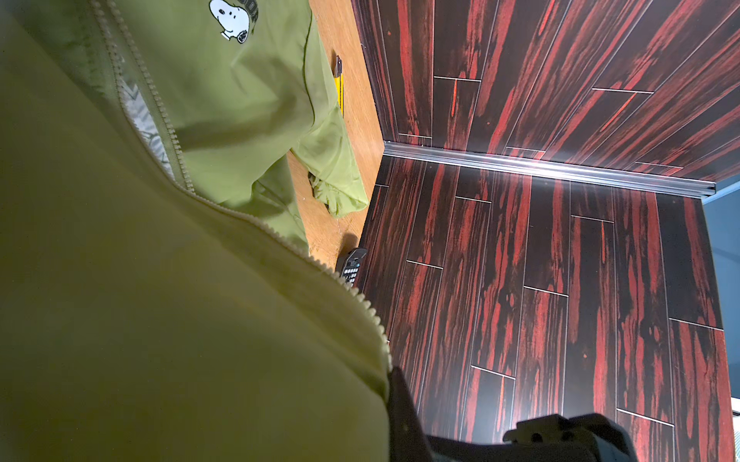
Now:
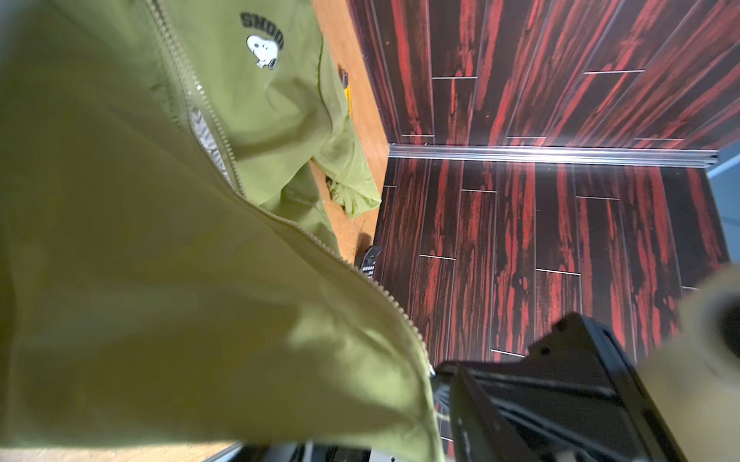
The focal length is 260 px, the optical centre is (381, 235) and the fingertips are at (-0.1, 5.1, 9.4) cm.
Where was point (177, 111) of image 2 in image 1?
[101, 79]
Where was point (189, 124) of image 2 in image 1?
[118, 97]
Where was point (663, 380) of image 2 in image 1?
out of view
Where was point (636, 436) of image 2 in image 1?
out of view
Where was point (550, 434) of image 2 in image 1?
out of view
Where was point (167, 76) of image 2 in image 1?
[89, 33]
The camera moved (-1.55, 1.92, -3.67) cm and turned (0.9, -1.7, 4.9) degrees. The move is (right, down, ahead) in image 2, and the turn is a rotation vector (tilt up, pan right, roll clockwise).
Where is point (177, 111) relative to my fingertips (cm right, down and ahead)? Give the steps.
In image 1: (101, 79)
Lens distortion: small
With the camera's turn undone = (101, 79) rotated by (-0.9, 1.7, -4.9) degrees = (108, 112)
Shift in x = 108 - 177 = -69 px
Pixels from centre = 108 - 381 = -273 px
Depth = (focal length × move right - pixels from centre × move ahead) / shift = (260 × (-1.55) - (-273) × (-3.67)) / (-69) = (-403 - 1001.91) / (-69) = -1404.91 / (-69) = 20.4 cm
Right of the camera ≈ -16.1 cm
Down from the camera ≈ -9.2 cm
From the fingertips = (right, down, depth) - fingertips = (-16.1, -9.2, 20.4) - (-0.1, 5.1, 9.4) = (-16.0, -14.3, 11.0) cm
Would the fingertips close on that exact spot? no
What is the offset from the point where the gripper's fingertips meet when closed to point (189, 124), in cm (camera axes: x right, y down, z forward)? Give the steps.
In image 1: (118, 97)
Lens distortion: small
With the camera's turn undone = (118, 97) rotated by (-0.9, 1.7, -4.9) degrees = (125, 128)
Shift in x = 125 - 189 = -64 px
Pixels from centre = 125 - 381 = -256 px
Depth = (focal length × move right - pixels from centre × move ahead) / shift = (260 × (-1.55) - (-256) × (-3.67)) / (-64) = (-403 - 939.52) / (-64) = -1342.52 / (-64) = 21.0 cm
Right of the camera ≈ -15.7 cm
Down from the camera ≈ -8.4 cm
From the fingertips = (right, down, depth) - fingertips = (-15.7, -8.4, 21.0) - (-0.1, 5.1, 9.4) = (-15.6, -13.5, 11.6) cm
Would the fingertips close on that exact spot? no
